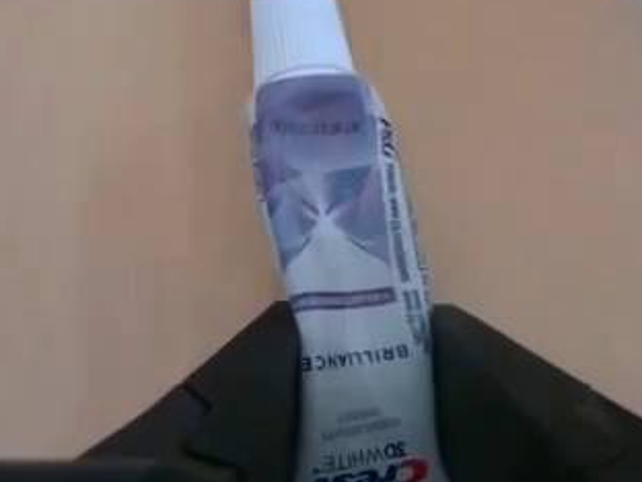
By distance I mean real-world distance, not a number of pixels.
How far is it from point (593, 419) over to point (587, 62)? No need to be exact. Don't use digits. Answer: thirteen centimetres
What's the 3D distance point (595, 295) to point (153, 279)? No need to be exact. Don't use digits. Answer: nine centimetres
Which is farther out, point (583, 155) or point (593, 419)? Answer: point (583, 155)
